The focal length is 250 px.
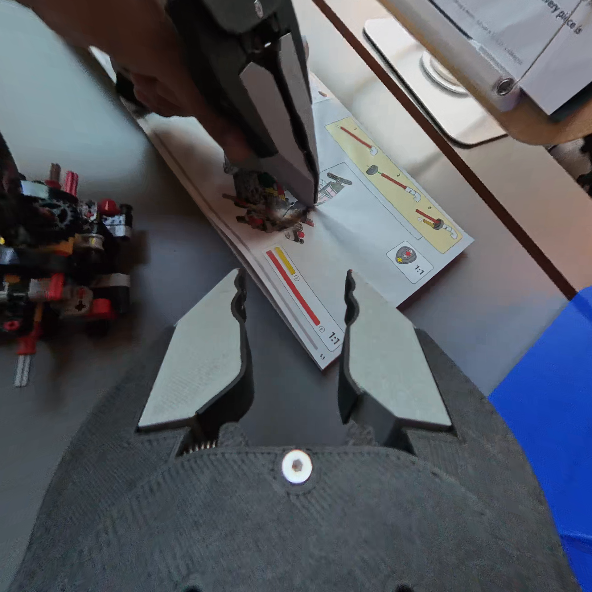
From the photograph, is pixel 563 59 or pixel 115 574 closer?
pixel 115 574

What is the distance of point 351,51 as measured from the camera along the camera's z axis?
12.11 inches

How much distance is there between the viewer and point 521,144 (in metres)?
0.329

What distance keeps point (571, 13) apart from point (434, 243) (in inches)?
7.35

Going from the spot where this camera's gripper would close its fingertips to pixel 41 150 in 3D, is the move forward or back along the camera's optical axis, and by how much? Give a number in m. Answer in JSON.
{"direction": "forward", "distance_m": 0.023}

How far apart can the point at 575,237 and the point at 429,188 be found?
0.195 meters

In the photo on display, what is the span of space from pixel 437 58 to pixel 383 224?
0.176 metres

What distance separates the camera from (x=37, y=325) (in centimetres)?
12.7

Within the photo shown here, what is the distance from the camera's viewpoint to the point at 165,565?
3.8 cm

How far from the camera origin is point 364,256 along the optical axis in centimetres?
20.8

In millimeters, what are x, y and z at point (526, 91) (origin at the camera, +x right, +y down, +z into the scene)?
(196, -173, 211)

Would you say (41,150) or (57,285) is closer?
(57,285)

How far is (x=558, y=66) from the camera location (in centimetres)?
19.9

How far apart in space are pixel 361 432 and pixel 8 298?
0.551 ft

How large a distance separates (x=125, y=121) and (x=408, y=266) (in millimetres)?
261

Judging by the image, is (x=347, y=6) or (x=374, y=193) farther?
(x=347, y=6)

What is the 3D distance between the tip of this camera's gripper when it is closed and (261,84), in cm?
10.3

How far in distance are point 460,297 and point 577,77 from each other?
0.192 metres

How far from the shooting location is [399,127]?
0.921 feet

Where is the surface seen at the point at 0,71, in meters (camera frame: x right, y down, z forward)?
(-0.224, -0.170, 0.188)

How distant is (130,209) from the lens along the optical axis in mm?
160

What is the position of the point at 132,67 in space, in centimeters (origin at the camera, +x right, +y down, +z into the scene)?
(-8.9, -12.4, 13.4)

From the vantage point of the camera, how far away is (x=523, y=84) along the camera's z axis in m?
0.210

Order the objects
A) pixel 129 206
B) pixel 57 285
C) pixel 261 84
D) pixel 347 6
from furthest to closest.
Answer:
pixel 347 6 → pixel 129 206 → pixel 261 84 → pixel 57 285

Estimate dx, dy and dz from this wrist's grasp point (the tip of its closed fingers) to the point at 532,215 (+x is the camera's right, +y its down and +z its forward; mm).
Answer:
(271, -79, 132)

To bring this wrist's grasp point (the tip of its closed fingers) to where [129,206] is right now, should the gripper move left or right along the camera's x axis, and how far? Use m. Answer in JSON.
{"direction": "left", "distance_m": 0.106}

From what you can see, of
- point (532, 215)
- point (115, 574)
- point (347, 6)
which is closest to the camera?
point (115, 574)
